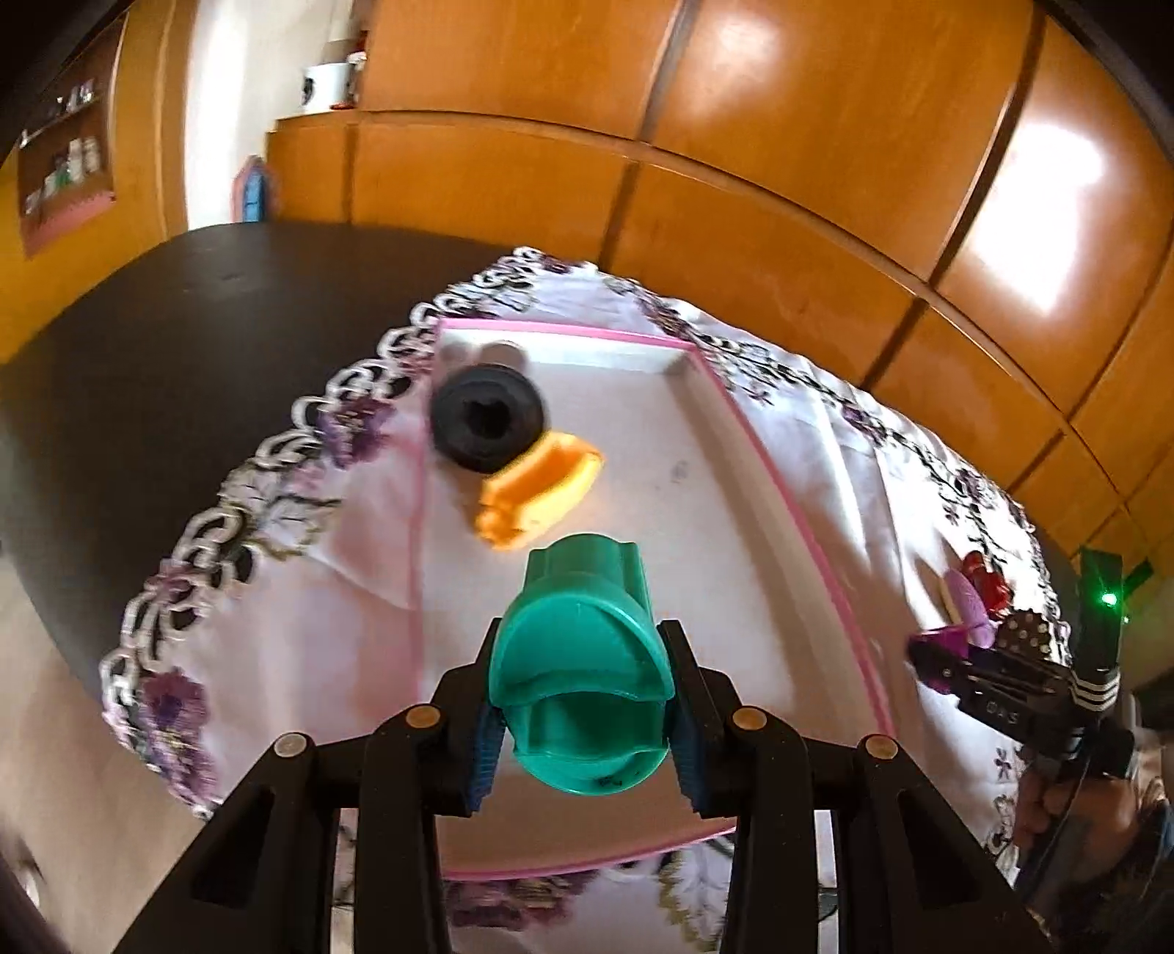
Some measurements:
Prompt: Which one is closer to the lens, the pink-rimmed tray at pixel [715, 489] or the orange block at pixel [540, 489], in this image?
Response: The orange block.

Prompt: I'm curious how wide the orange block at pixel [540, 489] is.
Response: ~3.7 centimetres.

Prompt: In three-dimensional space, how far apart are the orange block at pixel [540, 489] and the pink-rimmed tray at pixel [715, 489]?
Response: ~11.6 centimetres.

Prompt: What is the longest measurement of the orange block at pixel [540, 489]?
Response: ~6.9 centimetres.

